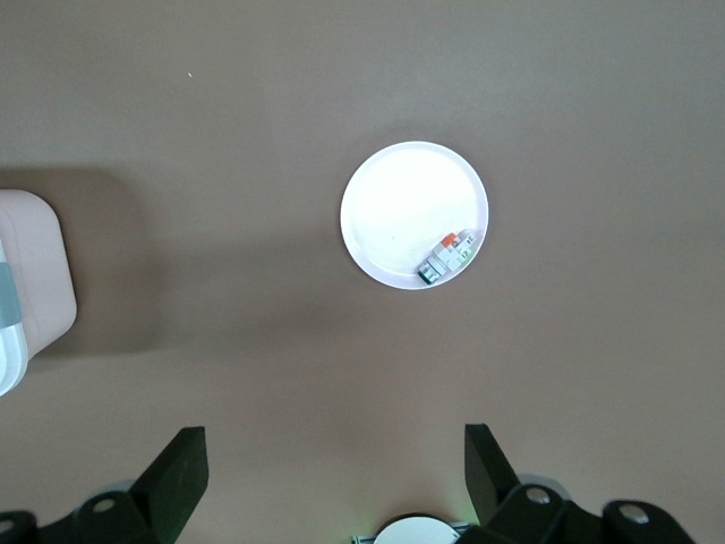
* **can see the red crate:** False.
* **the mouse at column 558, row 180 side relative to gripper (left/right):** Not in this picture.
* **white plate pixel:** column 395, row 210
